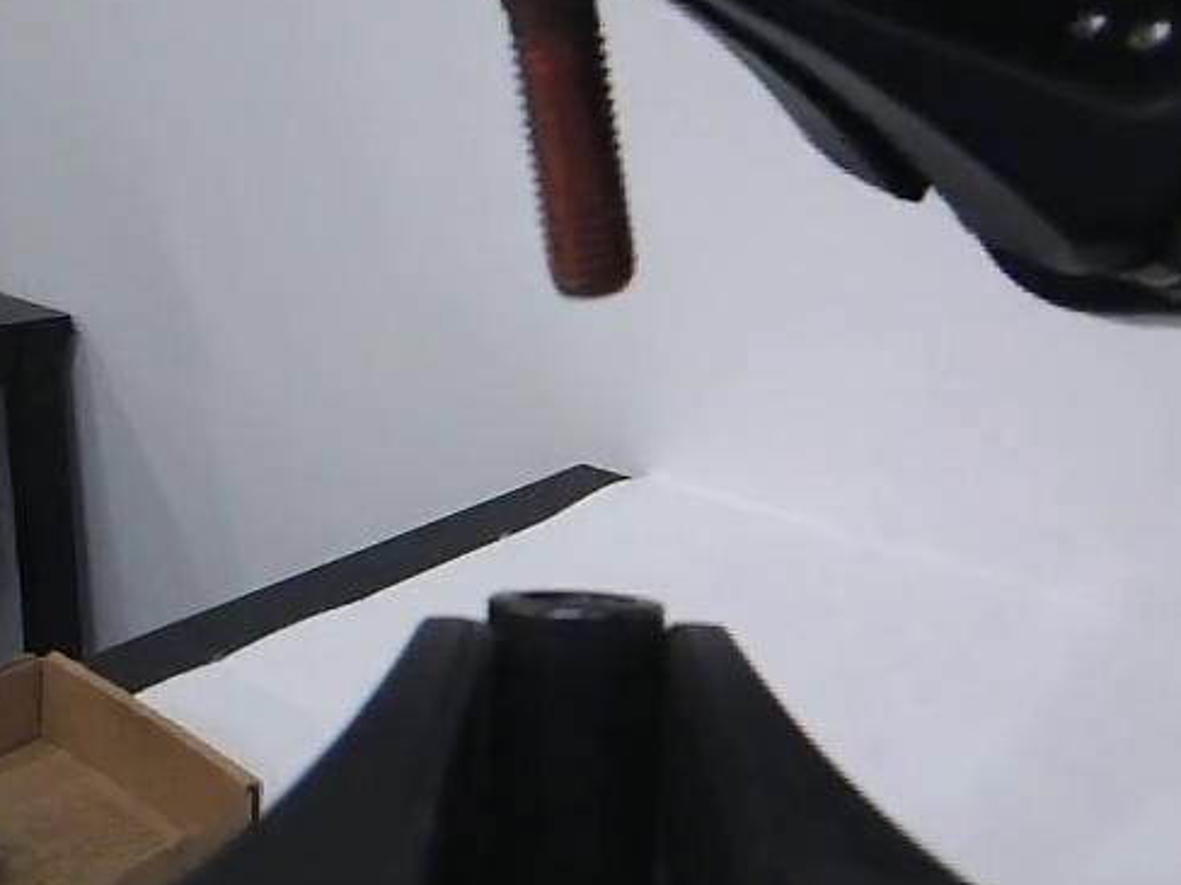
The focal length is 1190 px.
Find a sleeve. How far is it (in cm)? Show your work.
Position in the image: (572, 787)
Edge pixels: (483, 785), (659, 791)
Size in pixels = √((659 - 483)² + (791 - 785)²) = 176 px
Real size ≈ 1.6 cm
Distance = focal length × real size / size in pixels = 1190 × 1.6 / 176 = 10.8 cm
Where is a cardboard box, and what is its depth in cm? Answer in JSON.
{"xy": [146, 750], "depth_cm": 50.1}
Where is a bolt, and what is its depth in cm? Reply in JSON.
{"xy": [560, 110], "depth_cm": 12.3}
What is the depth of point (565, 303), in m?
0.930
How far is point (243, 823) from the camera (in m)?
0.450
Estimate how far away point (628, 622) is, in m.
0.109
